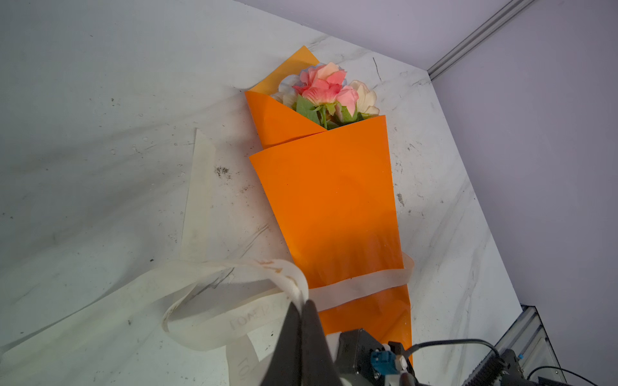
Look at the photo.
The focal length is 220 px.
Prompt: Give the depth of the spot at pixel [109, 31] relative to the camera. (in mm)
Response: Approximately 271 mm.

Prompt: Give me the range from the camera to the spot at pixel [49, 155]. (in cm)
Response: It's about 21.0 cm away.

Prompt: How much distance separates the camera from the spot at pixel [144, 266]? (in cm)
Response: About 22.1 cm.

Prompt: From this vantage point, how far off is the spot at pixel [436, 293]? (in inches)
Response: The camera is 16.6 in from the spot at pixel [436, 293].

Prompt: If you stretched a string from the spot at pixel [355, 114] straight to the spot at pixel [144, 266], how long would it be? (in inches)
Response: approx 14.1 in

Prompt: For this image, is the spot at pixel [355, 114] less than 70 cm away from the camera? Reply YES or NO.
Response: YES

